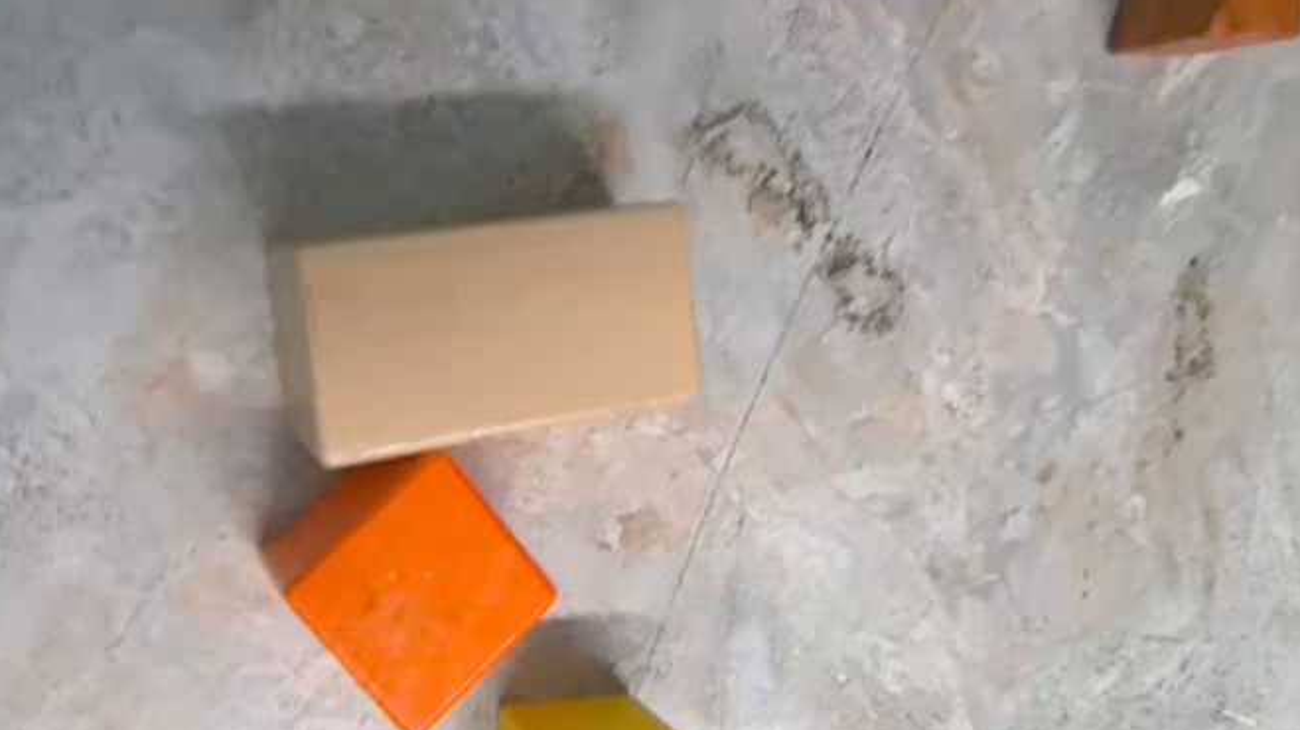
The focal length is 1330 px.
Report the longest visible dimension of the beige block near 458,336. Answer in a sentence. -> In real life, the beige block near 458,336 is about 60 mm long.
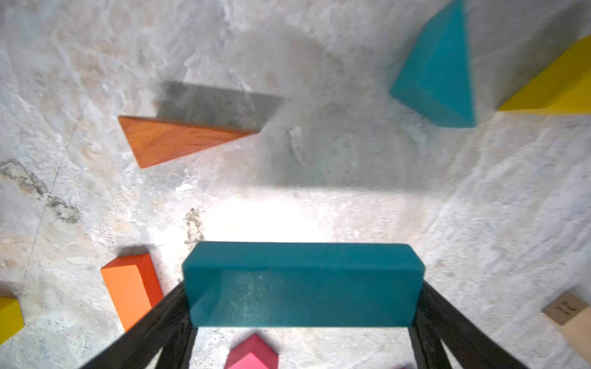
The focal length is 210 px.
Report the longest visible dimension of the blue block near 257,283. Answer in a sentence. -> In real life, the blue block near 257,283 is about 89 mm long.
